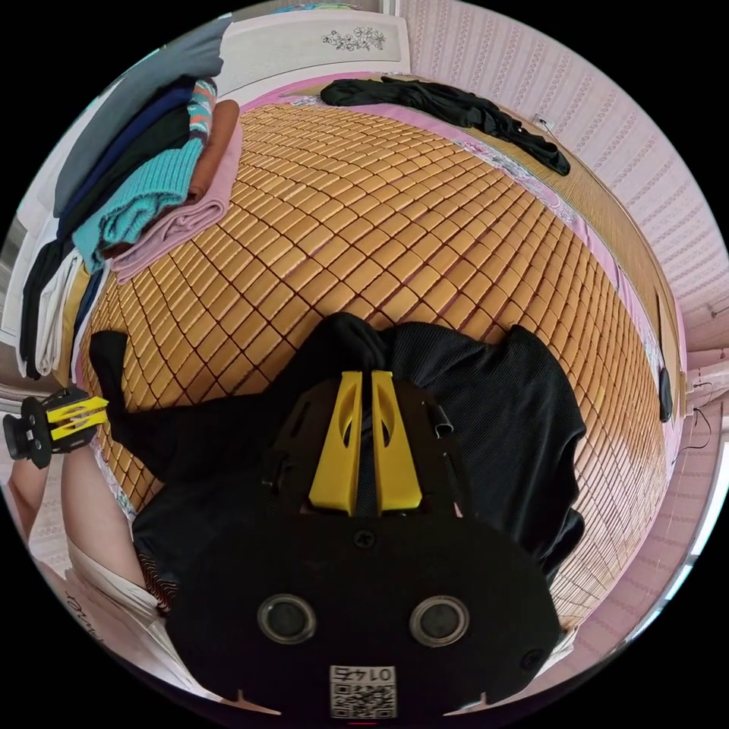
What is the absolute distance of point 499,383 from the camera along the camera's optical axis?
0.187 metres

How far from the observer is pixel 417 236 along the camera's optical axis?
8.66 inches

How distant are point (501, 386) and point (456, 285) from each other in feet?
0.391

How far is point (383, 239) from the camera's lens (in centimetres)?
21.9

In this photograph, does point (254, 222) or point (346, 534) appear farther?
point (254, 222)

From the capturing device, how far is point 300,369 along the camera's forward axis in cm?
18.9

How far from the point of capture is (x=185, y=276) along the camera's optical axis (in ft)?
0.700

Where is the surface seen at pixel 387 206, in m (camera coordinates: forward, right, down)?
(0.226, 0.034, -0.215)

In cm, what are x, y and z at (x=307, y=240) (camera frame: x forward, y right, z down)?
(21.6, -6.2, -15.4)

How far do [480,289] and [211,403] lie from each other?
0.320m

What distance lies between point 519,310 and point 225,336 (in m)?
0.338

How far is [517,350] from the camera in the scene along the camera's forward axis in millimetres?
187

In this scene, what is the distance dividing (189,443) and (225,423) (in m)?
0.057

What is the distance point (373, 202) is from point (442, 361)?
0.731ft

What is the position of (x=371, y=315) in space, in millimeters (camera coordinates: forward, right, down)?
(208, 11, -57)

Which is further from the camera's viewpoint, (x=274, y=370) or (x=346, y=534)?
(x=274, y=370)

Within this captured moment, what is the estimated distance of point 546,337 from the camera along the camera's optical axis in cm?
20.1

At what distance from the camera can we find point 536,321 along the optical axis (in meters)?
0.204

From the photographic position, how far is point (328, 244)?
217 mm

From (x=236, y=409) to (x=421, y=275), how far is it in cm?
23.9

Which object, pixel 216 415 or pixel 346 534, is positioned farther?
pixel 216 415
